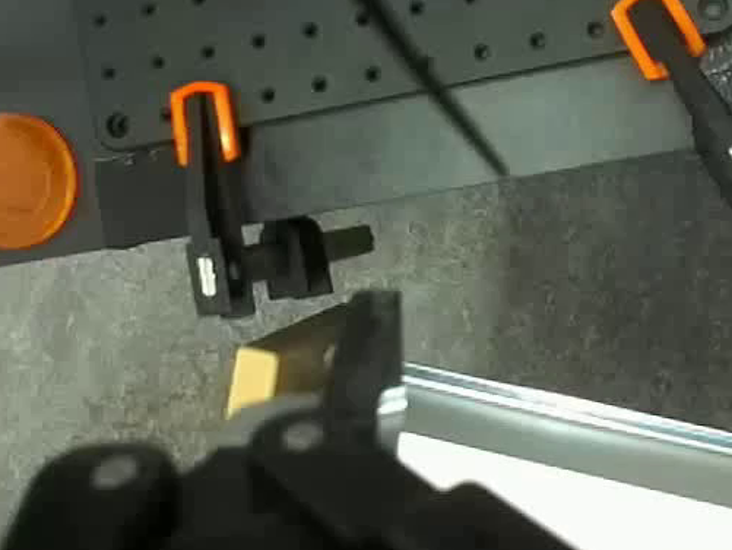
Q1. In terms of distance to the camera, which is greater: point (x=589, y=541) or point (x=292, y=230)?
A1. point (x=292, y=230)

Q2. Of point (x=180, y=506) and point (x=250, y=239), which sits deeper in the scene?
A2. point (x=250, y=239)

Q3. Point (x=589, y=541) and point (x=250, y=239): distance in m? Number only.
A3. 0.219

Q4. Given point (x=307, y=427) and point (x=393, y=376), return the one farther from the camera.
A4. point (x=393, y=376)

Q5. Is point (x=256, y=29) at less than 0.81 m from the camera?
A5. Yes.

